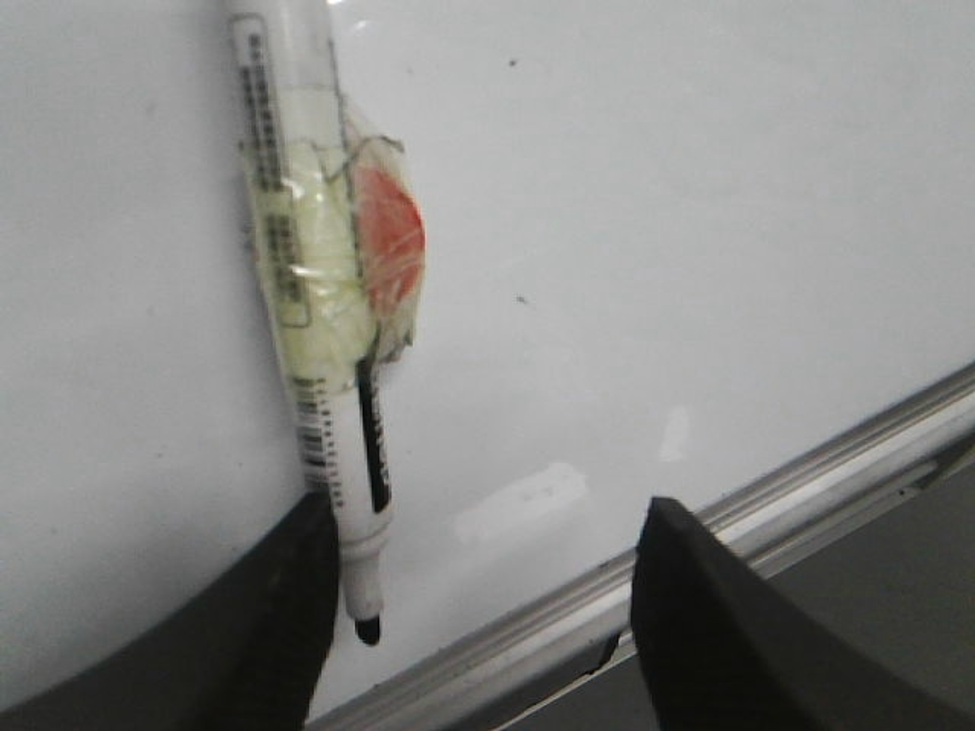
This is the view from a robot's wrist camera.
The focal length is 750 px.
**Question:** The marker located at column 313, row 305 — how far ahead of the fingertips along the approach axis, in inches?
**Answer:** 0.4 in

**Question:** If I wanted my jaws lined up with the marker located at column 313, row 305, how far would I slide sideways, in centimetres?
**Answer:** left: 2.6 cm

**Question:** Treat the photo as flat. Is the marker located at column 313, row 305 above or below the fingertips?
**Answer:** above

